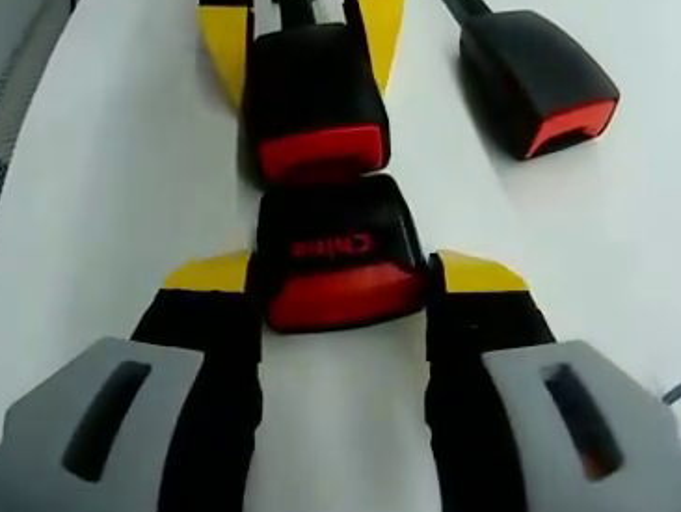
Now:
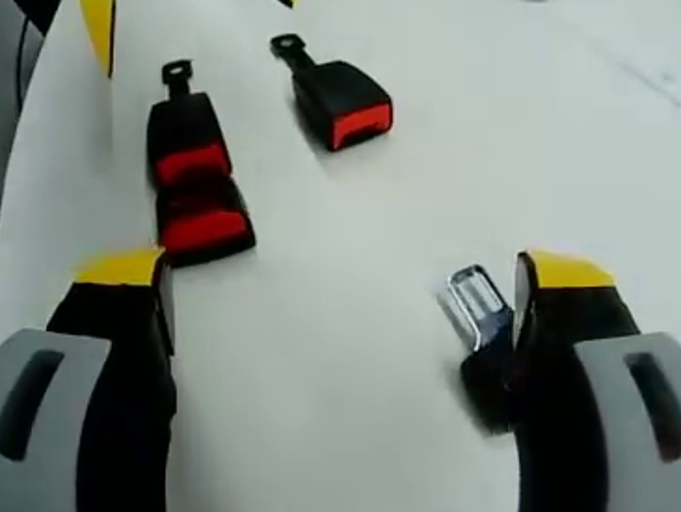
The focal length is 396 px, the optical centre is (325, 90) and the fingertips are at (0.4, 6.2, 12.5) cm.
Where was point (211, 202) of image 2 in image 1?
[367, 246]
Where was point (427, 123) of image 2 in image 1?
[638, 130]
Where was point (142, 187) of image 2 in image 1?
[228, 149]
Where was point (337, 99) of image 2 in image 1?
[544, 86]
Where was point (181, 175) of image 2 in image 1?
[305, 166]
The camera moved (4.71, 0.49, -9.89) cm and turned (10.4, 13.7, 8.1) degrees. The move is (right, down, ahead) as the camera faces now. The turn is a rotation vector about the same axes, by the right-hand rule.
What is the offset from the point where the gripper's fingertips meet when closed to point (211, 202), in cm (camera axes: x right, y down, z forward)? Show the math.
Same point in image 1: (367, 246)
Lens distortion: small
Without the rotation = (367, 246) rotated by (-10.4, -13.7, -8.1) degrees = (300, 334)
Disparity in y = 334 − 202 = 132 px
Pixels from centre = 334 − 90 = 244 px
Depth = (focal length × move down − pixels from centre × move ahead) / disparity = (396 × 0.49 − 244 × (-9.89)) / 132 = (194.04 − (-2413.16)) / 132 = 2607.2 / 132 = 19.8 cm
Right of the camera ≈ -6.0 cm
Down from the camera ≈ 5.9 cm
From the fingertips = (right, down, depth) − fingertips = (-6.0, 5.9, 19.8) − (0.4, 6.2, 12.5) = (-6.4, -0.3, 7.3) cm
Between the fingers? no
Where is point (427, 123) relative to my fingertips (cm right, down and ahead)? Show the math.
Same point in image 1: (638, 130)
Lens distortion: too large to triangulate
Depth by eye ≈ 27.8 cm
Right of the camera ≈ 7.3 cm
Down from the camera ≈ 2.4 cm
From the fingertips = (right, down, depth) − fingertips = (7.3, 2.4, 27.8) − (0.4, 6.2, 12.5) = (6.9, -3.8, 15.3) cm
Between the fingers? no
